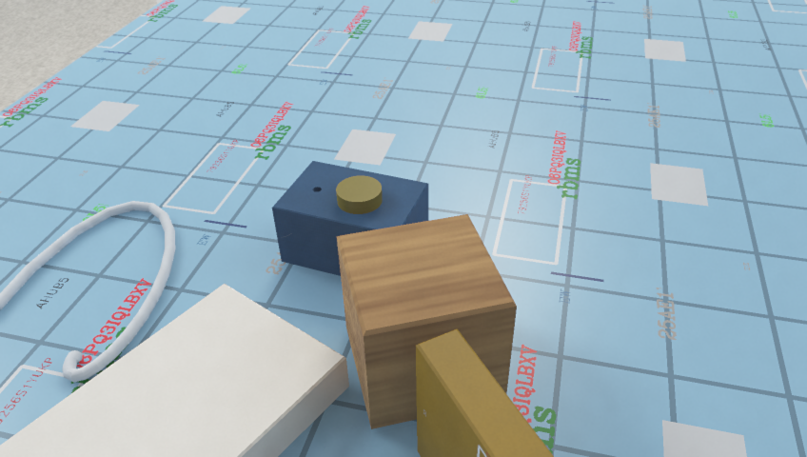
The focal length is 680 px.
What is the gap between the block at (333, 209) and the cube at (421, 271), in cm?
1.8
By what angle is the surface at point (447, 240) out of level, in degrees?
0
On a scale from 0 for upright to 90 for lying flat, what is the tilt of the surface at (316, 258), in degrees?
0
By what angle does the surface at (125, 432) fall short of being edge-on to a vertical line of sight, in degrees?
90
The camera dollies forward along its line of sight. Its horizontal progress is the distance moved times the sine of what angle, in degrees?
51
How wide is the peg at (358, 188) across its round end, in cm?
2.1
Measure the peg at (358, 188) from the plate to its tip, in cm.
0.7
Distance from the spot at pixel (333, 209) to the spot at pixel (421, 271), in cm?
7.8
